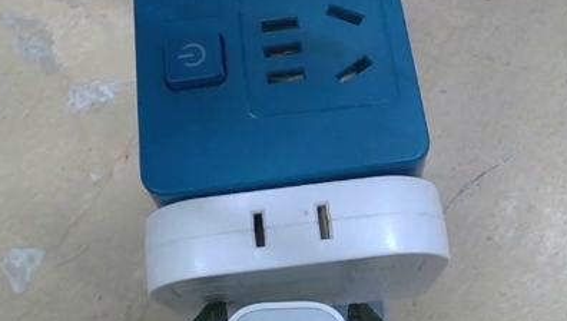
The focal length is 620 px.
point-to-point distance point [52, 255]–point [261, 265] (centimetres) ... 13
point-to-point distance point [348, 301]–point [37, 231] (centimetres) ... 14
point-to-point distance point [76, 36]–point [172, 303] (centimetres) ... 16
